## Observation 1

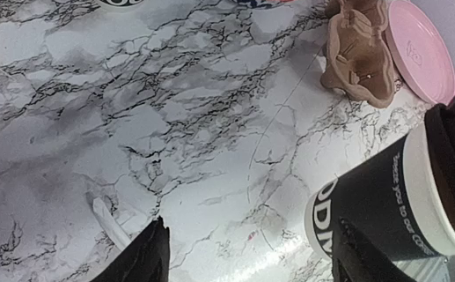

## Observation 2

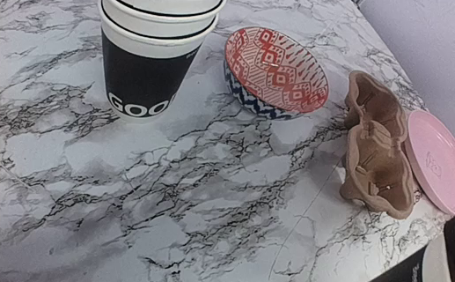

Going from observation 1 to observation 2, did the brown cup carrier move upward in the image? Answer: No.
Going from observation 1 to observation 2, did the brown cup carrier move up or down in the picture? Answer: Down.
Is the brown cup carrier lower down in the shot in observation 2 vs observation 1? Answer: Yes.
